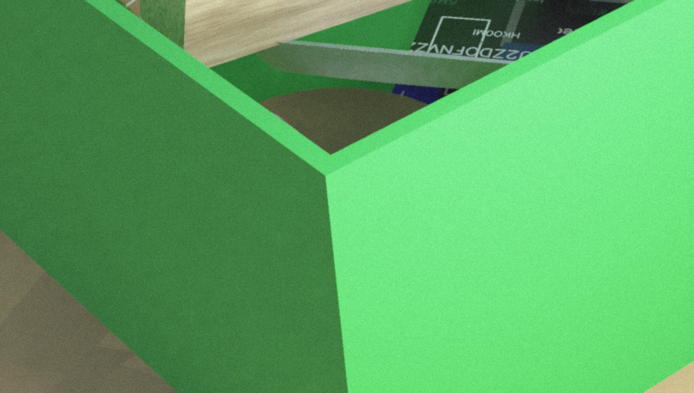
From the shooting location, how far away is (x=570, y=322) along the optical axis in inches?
37.27

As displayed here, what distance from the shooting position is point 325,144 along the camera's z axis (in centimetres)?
114.5

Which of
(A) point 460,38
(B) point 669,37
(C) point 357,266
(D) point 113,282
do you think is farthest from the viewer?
(A) point 460,38

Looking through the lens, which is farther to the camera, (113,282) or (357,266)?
(113,282)

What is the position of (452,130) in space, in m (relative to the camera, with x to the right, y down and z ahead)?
(0.042, -0.027, 0.836)

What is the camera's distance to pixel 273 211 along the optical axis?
85.4cm

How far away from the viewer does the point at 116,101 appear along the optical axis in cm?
94.1

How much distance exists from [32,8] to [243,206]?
0.564 feet

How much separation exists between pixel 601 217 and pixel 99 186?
0.811 ft

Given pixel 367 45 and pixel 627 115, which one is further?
pixel 367 45

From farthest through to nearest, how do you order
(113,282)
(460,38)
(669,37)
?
(460,38) > (113,282) > (669,37)

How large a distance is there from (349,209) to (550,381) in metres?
0.185

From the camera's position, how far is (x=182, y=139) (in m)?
0.898

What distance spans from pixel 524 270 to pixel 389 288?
0.260 ft

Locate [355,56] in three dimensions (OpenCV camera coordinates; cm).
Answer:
(0.4, -7.1, 104.6)

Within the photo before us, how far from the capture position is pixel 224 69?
126.4 cm

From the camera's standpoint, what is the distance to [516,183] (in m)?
0.877

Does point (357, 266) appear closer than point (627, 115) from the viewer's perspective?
Yes

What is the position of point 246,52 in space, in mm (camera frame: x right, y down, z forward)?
(-51, -72, 1042)

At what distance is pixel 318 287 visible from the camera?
85.0 centimetres

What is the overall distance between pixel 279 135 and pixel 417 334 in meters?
0.115

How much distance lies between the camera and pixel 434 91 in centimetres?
120.1

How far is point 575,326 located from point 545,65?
0.151 metres
